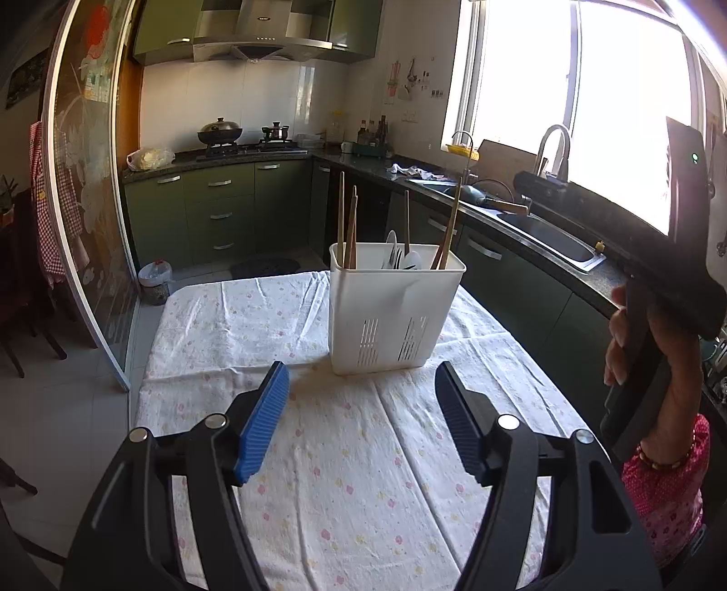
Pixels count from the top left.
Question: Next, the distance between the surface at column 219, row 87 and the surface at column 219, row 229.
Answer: 116.1 centimeters

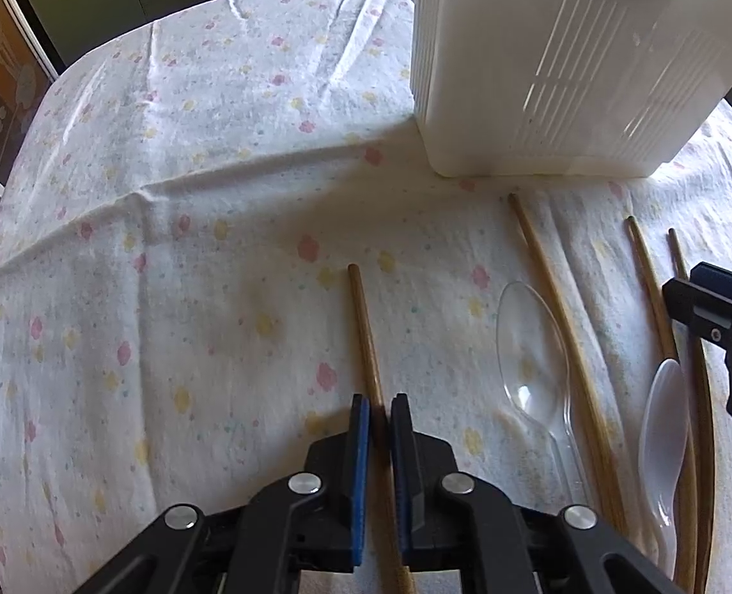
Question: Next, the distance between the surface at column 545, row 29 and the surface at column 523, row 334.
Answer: 10.6 centimeters

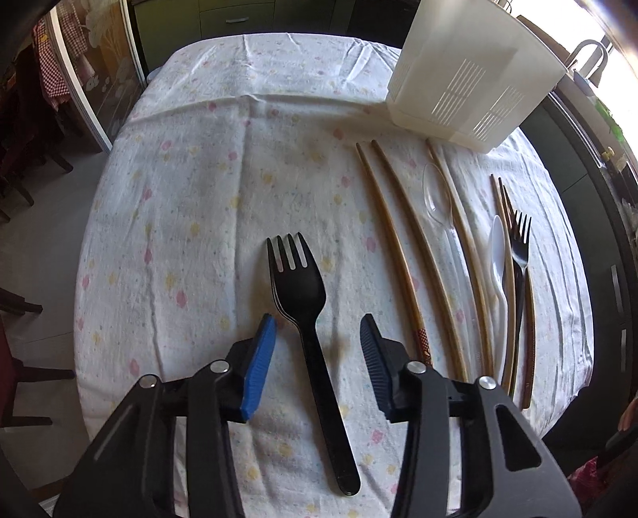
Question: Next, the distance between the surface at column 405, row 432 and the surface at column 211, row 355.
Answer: 12.4 centimeters

